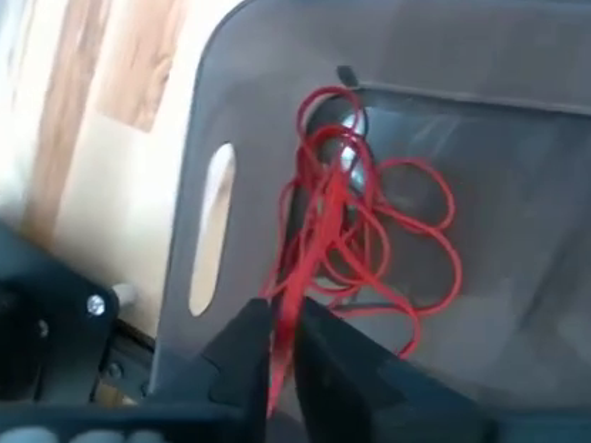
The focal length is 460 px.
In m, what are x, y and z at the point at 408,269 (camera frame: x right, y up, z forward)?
(0.045, -0.020, 0.193)

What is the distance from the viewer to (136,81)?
22.3 centimetres

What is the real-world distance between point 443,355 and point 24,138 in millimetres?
242

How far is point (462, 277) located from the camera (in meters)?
0.188

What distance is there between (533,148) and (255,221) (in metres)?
0.112

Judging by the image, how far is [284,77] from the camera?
0.202 metres

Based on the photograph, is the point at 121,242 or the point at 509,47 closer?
the point at 509,47

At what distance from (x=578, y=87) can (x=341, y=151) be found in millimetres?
84

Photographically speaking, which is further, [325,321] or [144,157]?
[144,157]

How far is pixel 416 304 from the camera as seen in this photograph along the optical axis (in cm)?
19.3

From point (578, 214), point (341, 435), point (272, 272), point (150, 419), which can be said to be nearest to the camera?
point (150, 419)

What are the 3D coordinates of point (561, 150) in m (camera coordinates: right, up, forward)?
(0.094, 0.025, 0.176)

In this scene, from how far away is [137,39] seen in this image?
0.220 metres

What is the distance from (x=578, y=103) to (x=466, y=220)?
2.11 inches

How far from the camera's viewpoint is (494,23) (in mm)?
178

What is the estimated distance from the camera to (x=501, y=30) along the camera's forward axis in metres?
0.178

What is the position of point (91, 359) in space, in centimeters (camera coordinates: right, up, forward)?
(-10.0, -6.8, 21.4)

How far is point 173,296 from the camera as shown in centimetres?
22.7

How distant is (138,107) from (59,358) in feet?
0.438

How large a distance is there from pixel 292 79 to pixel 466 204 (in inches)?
3.44

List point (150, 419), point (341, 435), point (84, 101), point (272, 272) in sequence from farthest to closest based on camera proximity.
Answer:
point (84, 101), point (272, 272), point (341, 435), point (150, 419)

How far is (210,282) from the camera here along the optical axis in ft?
0.725

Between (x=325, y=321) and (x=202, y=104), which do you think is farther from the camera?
(x=202, y=104)
